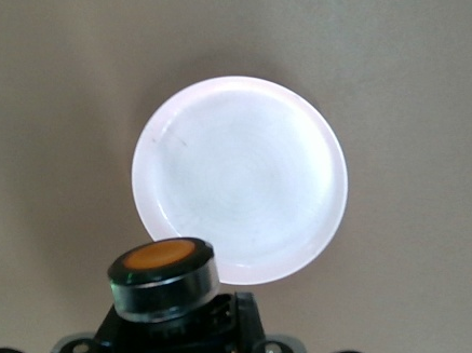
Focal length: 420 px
50 millimeters wide hole, the orange switch pass or not

Yes

Quick one: depth of the orange switch? A rough figure will do.

About 125 millimeters

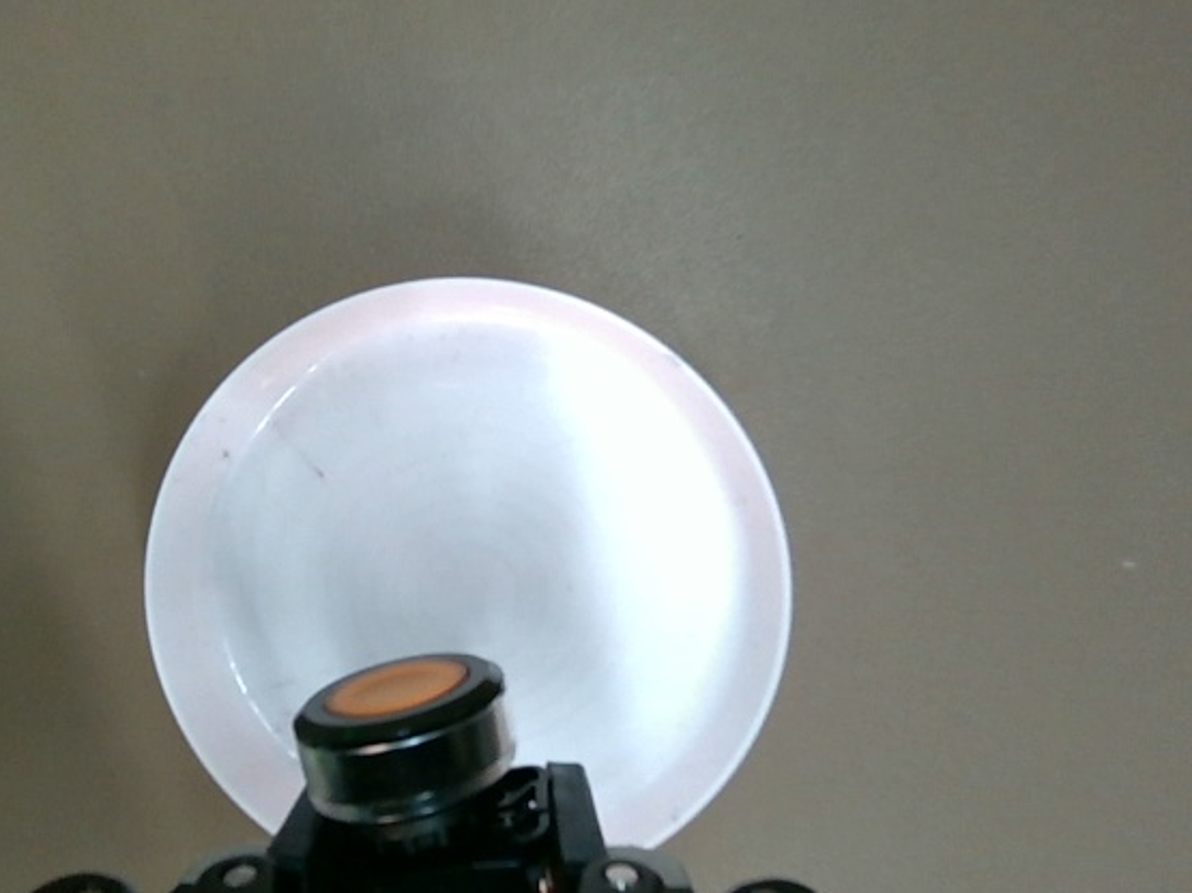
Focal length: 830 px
20 millimeters wide hole, the switch pass or not

No

Quick one: depth of the switch? A rough figure will do.

About 125 millimeters

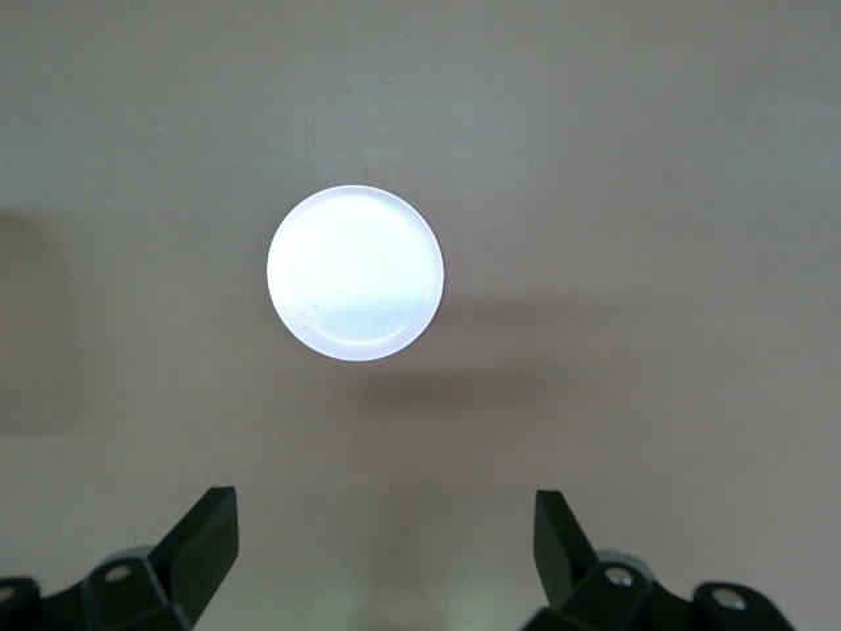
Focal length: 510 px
100 millimeters wide hole, the round white plate pass or not

No

Quick one: depth of the round white plate? A rough figure will do.

About 547 millimeters

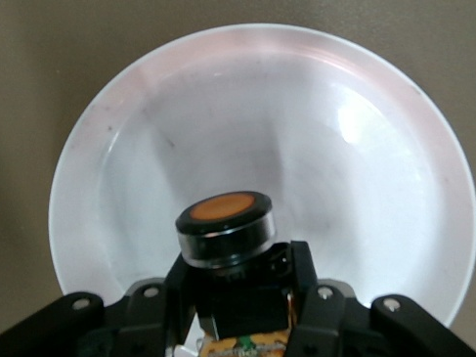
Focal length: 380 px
Quick one: depth of the pink plate? A rough figure will do.

About 169 millimeters

